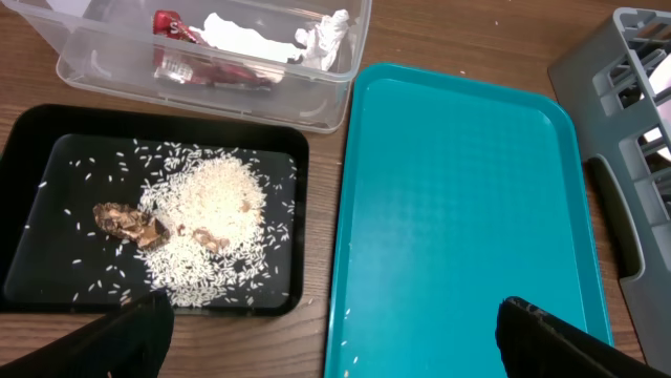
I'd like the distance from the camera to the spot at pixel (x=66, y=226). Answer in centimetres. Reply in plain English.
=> The spot at pixel (x=66, y=226) has a depth from the camera of 31.6 centimetres.
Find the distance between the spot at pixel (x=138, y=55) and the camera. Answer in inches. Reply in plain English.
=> Relative to the camera, the spot at pixel (x=138, y=55) sits at a depth of 12.6 inches.
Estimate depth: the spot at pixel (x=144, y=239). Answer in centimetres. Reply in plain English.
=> The range from the camera to the spot at pixel (x=144, y=239) is 31.1 centimetres.
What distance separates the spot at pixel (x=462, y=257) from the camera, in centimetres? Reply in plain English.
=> Relative to the camera, the spot at pixel (x=462, y=257) sits at a depth of 37.3 centimetres.
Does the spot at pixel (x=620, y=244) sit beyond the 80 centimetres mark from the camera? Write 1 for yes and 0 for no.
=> 0
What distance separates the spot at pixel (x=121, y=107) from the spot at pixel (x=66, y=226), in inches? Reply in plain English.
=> The estimated distance from the spot at pixel (x=66, y=226) to the spot at pixel (x=121, y=107) is 5.3 inches.
